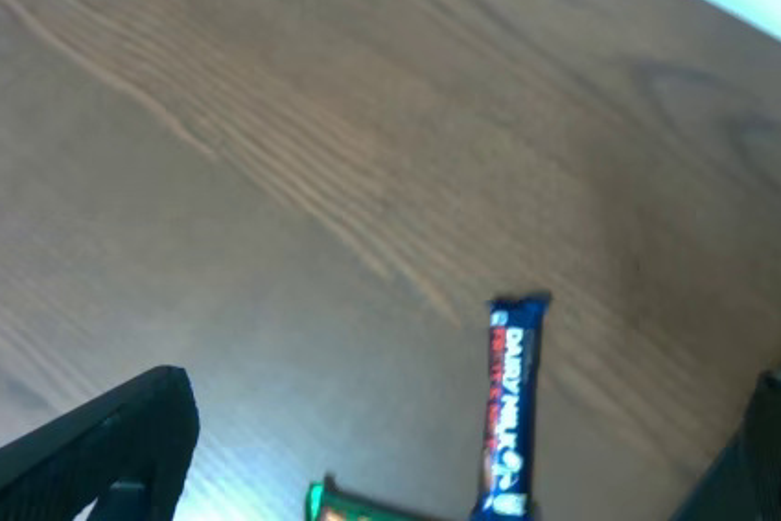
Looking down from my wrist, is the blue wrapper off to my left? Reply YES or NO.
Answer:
NO
